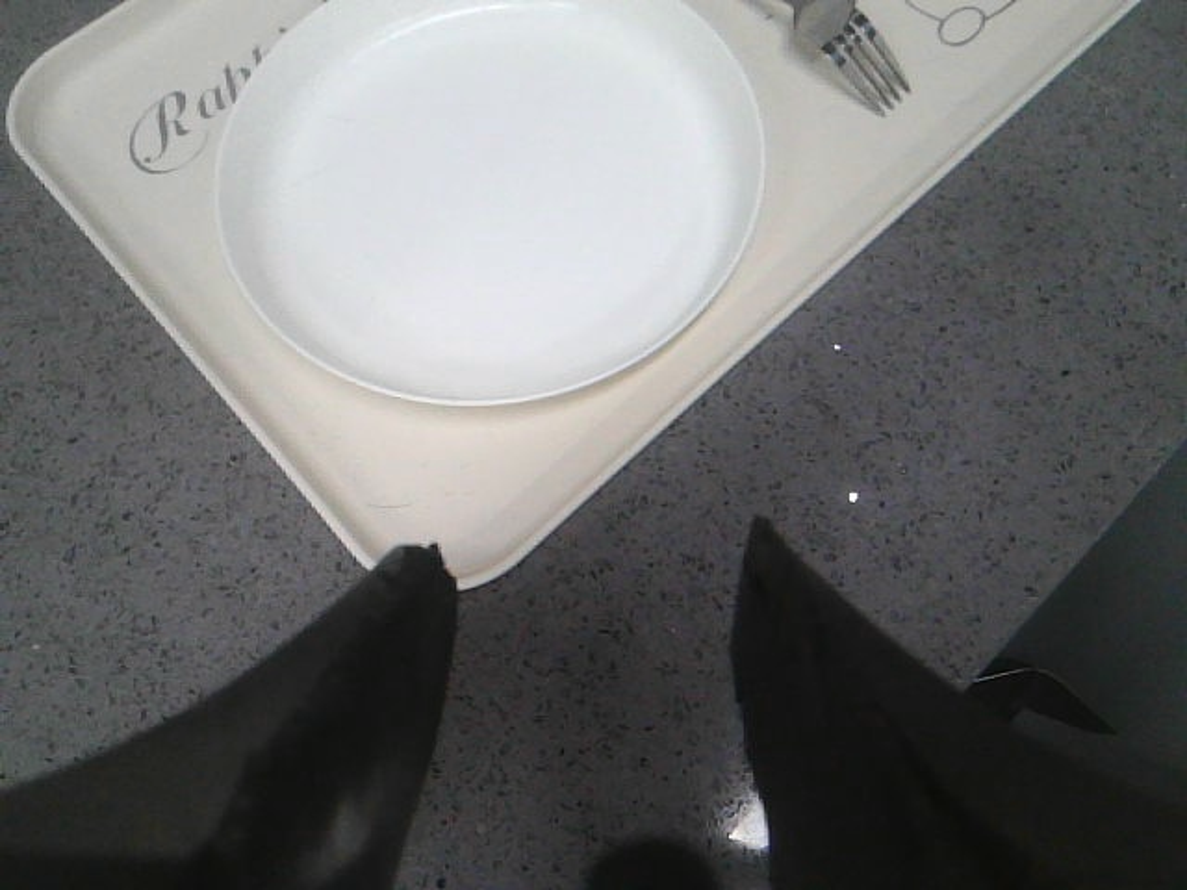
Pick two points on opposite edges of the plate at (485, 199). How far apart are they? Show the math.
Physical size ≈ 18.0 cm
Edges: (217, 202), (759, 202)
Size in the image = 759 - 217 = 542 px
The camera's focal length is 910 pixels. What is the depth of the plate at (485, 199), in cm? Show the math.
Depth = focal length × physical size / size in the image = 910 × 18.0 / 542 = 30.2 cm
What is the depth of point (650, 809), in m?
0.25
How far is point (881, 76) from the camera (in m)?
0.33
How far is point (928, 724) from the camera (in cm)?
7.8
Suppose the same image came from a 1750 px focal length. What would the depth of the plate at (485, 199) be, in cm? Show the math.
Depth = focal length × physical size / size in the image = 1750 × 18.0 / 542 = 58.1 cm
